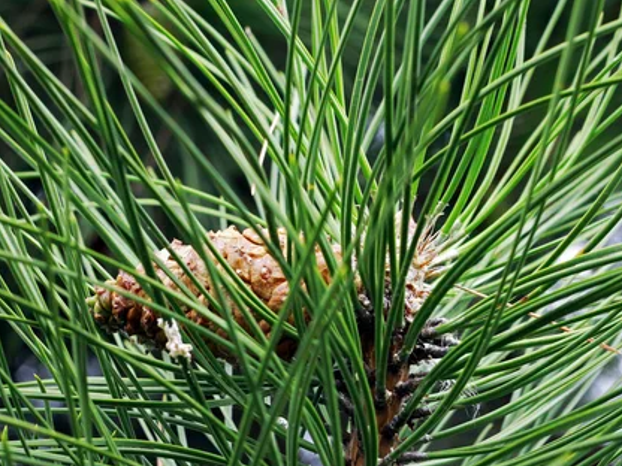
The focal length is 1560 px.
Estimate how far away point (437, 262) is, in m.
0.447
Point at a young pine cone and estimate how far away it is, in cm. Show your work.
Position in the image: (238, 262)
Edge pixels: (94, 312), (340, 256)
Size in pixels = √((340 − 94)² + (312 − 256)²) = 252 px
Real size ≈ 6.8 cm
Distance from the camera = focal length × real size ÷ size in pixels = 1560 × 6.8 ÷ 252 = 42.1 cm
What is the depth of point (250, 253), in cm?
42.7
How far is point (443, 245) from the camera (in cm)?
45.3
